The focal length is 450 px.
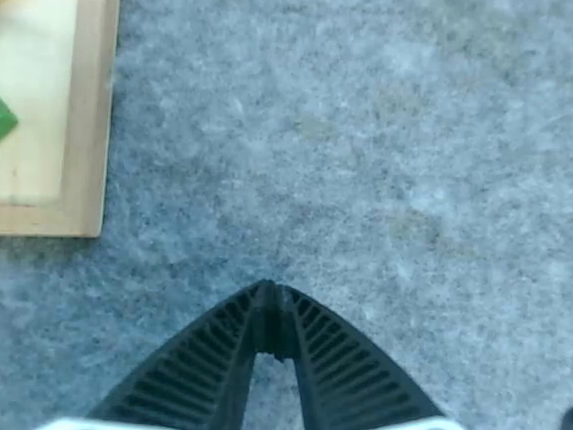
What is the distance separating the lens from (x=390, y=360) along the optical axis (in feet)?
0.307

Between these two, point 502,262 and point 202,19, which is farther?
point 202,19

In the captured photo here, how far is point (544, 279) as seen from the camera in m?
0.124

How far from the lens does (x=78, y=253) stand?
144 millimetres

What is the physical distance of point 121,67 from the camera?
0.488ft

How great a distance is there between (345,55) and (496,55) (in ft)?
0.148

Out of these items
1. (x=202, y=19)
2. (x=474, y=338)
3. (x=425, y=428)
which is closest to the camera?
(x=425, y=428)

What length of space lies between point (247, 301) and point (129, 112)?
0.245 ft

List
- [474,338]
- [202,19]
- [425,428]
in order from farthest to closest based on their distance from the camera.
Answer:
1. [202,19]
2. [474,338]
3. [425,428]

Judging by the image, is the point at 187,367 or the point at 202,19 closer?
the point at 187,367

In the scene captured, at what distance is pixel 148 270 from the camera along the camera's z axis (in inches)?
5.52

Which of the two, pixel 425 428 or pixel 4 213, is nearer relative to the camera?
pixel 425 428

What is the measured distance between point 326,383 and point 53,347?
3.74 inches

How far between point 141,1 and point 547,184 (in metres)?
0.140

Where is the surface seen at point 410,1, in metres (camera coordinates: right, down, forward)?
(0.039, -0.067, 0.139)

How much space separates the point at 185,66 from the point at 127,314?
3.14 inches

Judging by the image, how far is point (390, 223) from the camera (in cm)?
13.1

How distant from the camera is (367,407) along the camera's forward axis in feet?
0.276

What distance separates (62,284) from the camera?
0.472 ft

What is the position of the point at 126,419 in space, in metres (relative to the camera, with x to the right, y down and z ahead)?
(-0.028, 0.036, 0.082)

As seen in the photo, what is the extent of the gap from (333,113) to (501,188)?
0.177ft

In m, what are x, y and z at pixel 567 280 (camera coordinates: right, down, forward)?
(0.079, 0.018, 0.124)

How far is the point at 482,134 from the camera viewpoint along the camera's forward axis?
5.16 inches
